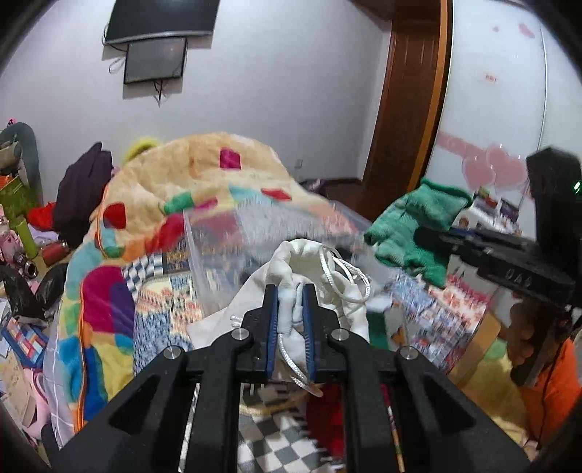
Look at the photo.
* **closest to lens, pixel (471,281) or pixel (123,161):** pixel (471,281)
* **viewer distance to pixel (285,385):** 6.6 in
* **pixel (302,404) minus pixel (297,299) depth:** 1.3 in
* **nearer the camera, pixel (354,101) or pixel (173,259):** pixel (173,259)
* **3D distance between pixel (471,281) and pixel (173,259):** 39.4 in
